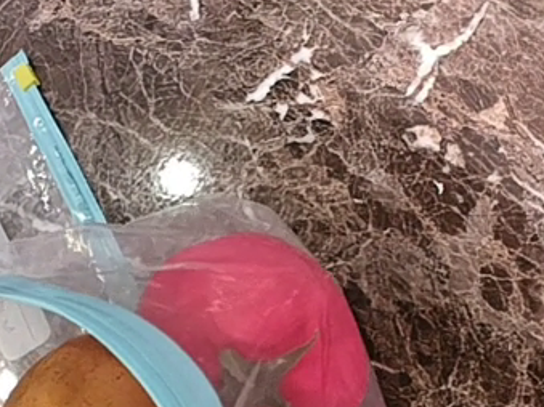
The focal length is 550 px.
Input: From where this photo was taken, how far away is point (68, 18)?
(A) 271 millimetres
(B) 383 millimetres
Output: A
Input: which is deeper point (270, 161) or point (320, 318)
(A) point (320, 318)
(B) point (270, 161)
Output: B
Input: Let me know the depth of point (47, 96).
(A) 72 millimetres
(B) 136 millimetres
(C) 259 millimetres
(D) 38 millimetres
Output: C
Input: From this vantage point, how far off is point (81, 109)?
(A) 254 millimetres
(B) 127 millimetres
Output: A
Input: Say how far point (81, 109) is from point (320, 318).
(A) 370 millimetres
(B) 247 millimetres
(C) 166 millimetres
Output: C
